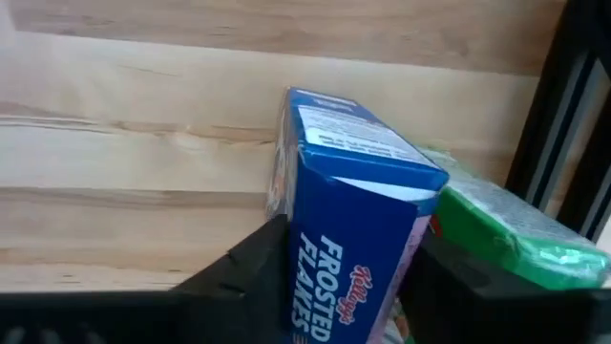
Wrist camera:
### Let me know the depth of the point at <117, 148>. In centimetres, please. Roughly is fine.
19

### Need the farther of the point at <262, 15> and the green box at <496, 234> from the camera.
point at <262, 15>

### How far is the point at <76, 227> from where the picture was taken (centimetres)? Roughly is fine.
21

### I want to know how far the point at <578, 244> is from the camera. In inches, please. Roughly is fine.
4

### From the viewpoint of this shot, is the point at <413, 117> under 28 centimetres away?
yep

